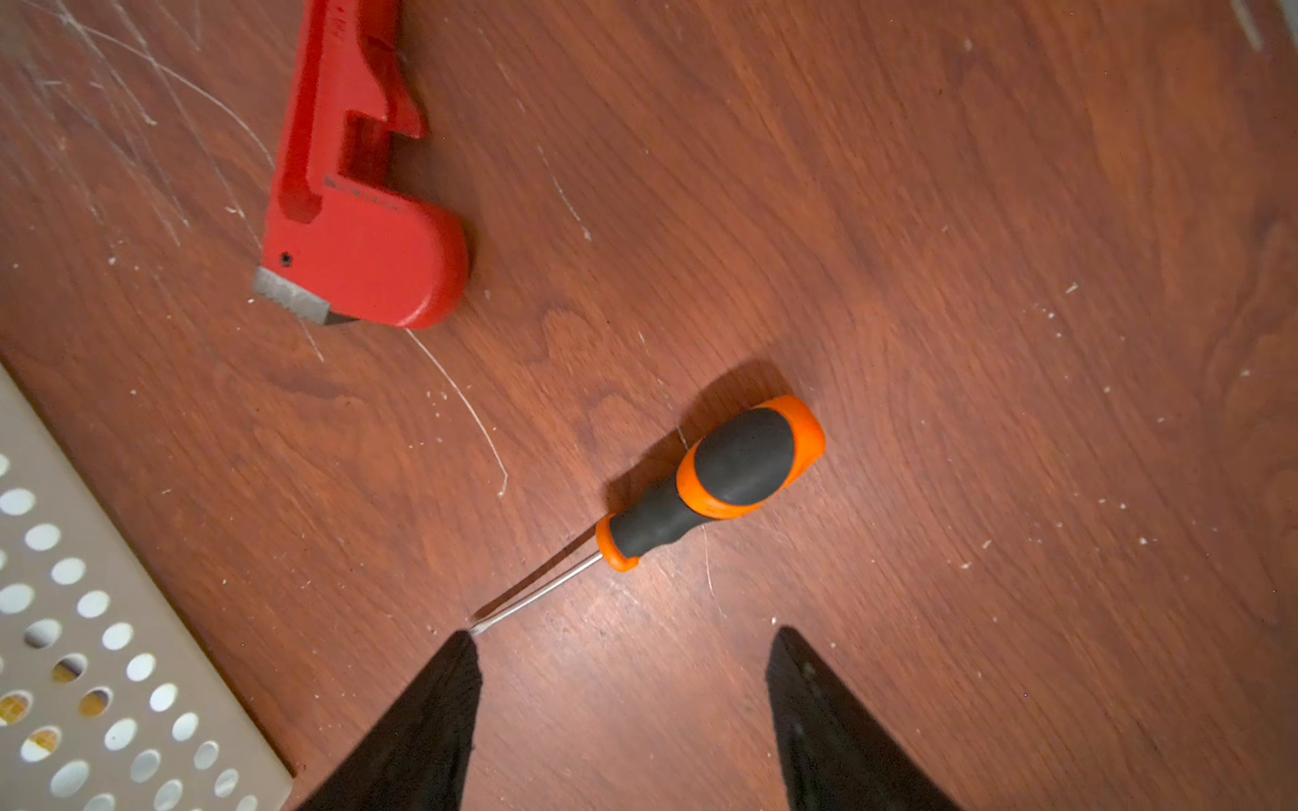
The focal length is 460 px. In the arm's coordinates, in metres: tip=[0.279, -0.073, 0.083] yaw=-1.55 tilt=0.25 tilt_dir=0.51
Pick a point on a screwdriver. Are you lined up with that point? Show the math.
Screwdriver: pixel (764, 449)
Going straight down, the gripper lands at: (642, 507)
Error right in the picture ≈ 0.036 m
Error up in the picture ≈ 0.026 m
Picture right, in the arm's axes = (cos(yaw), sin(yaw)) = (cos(-1.55), sin(-1.55)) = (0.021, -1.000)
Picture up, in the arm's axes = (-sin(yaw), cos(yaw)) = (1.000, 0.021)
Move = error right × picture right + error up × picture up = 0.036 × (0.021, -1.000) + 0.026 × (1.000, 0.021) = (0.027, -0.035) m
Goal = tip + move = (0.279, -0.073) + (0.027, -0.035) = (0.306, -0.108) m
Distance to move = √(0.027² + (-0.035)²) = 0.044 m
Lined up (within 0.02 m)? 0.044 ≥ 0.02, so no
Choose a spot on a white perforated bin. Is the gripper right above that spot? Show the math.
White perforated bin: pixel (128, 730)
Going straight down, the gripper lands at: (642, 507)
Error right in the picture ≈ -0.193 m
Error up in the picture ≈ -0.085 m
Picture right, in the arm's axes = (cos(yaw), sin(yaw)) = (cos(-1.55), sin(-1.55)) = (0.021, -1.000)
Picture up, in the arm's axes = (-sin(yaw), cos(yaw)) = (1.000, 0.021)
Move = error right × picture right + error up × picture up = -0.193 × (0.021, -1.000) + (-0.085) × (1.000, 0.021) = (-0.089, 0.191) m
Goal = tip + move = (0.279, -0.073) + (-0.089, 0.191) = (0.190, 0.118) m
Distance to move = √((-0.089)² + 0.191²) = 0.211 m
Lined up (within 0.02 m)? 0.211 ≥ 0.02, so no
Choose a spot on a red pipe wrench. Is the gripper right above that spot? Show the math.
Red pipe wrench: pixel (362, 255)
Going straight down, the gripper lands at: (642, 507)
Error right in the picture ≈ -0.081 m
Error up in the picture ≈ 0.077 m
Picture right, in the arm's axes = (cos(yaw), sin(yaw)) = (cos(-1.55), sin(-1.55)) = (0.021, -1.000)
Picture up, in the arm's axes = (-sin(yaw), cos(yaw)) = (1.000, 0.021)
Move = error right × picture right + error up × picture up = -0.081 × (0.021, -1.000) + 0.077 × (1.000, 0.021) = (0.075, 0.083) m
Goal = tip + move = (0.279, -0.073) + (0.075, 0.083) = (0.354, 0.010) m
Distance to move = √(0.075² + 0.083²) = 0.112 m
Lined up (within 0.02 m)? 0.112 ≥ 0.02, so no
